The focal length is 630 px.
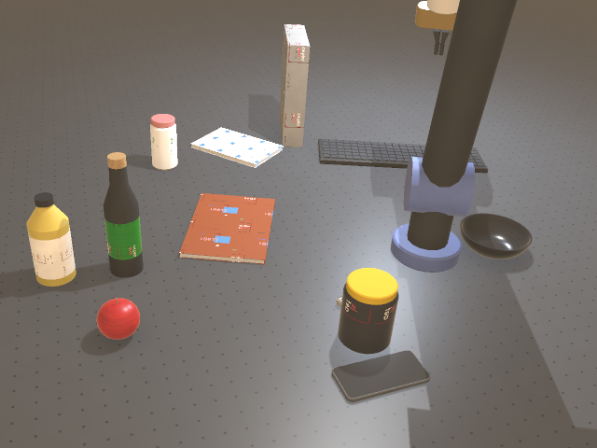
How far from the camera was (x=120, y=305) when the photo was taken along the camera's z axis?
0.997 metres

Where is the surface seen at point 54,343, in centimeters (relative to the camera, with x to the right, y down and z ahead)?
(-38.6, 18.8, 100.3)

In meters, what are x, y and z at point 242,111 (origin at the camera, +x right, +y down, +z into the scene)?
(-0.165, -0.335, 1.889)

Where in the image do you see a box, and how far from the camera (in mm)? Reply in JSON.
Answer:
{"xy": [294, 85], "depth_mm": 1603}

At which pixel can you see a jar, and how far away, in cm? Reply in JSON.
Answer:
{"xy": [163, 141], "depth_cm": 148.6}

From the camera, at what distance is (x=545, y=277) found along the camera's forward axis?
4.095 ft

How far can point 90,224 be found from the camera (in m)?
1.305

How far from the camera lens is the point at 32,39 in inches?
92.95

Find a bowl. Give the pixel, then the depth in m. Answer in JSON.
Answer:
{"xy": [494, 235], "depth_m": 1.354}

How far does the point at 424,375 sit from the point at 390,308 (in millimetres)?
117

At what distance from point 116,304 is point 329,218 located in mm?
546

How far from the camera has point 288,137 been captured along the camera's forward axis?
1.677 meters

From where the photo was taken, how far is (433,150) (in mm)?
1121

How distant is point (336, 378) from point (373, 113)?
114.8 centimetres

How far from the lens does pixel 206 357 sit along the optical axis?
999 mm

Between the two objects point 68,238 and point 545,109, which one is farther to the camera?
point 545,109

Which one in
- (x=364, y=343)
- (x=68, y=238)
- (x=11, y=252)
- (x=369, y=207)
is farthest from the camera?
(x=369, y=207)

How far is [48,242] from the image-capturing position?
1.077m

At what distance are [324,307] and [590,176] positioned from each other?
0.937 m

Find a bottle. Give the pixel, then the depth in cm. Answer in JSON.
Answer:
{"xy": [50, 243], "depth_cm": 107.9}
